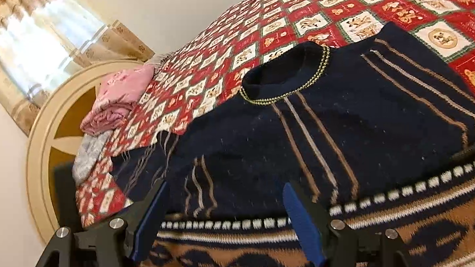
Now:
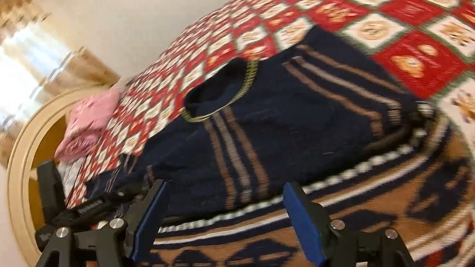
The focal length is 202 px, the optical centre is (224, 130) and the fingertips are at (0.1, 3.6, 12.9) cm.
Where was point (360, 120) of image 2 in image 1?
[450, 130]
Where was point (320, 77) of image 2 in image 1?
[404, 77]
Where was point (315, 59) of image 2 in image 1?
[397, 57]
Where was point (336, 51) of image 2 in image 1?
[417, 53]
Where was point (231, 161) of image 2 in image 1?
[312, 154]
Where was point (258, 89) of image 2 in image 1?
[331, 79]
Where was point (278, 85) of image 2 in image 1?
[356, 77]
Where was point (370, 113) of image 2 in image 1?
[458, 124]
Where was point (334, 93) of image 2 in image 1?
[419, 97]
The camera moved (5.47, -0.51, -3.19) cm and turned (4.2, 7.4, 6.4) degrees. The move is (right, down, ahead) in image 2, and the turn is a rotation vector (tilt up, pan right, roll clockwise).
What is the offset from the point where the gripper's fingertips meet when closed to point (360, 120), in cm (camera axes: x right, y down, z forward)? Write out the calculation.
Same point in image 1: (450, 130)
Lens distortion: too large to triangulate
Estimated depth ≈ 14.5 cm
Right of the camera ≈ 11.7 cm
Down from the camera ≈ -0.8 cm
Offset = (right, down, depth) − fingertips = (11.7, -0.8, 14.5) − (0.1, 3.6, 12.9) = (11.6, -4.4, 1.6) cm
Would closing now pinch that exact spot? no
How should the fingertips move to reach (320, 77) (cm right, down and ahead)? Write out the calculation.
Same point in image 1: (404, 77)
Lens distortion: too large to triangulate
Estimated depth ≈ 20.3 cm
Right of the camera ≈ 10.7 cm
Down from the camera ≈ -5.9 cm
Offset = (right, down, depth) − fingertips = (10.7, -5.9, 20.3) − (0.1, 3.6, 12.9) = (10.6, -9.5, 7.4) cm
Would closing now pinch that exact spot? no
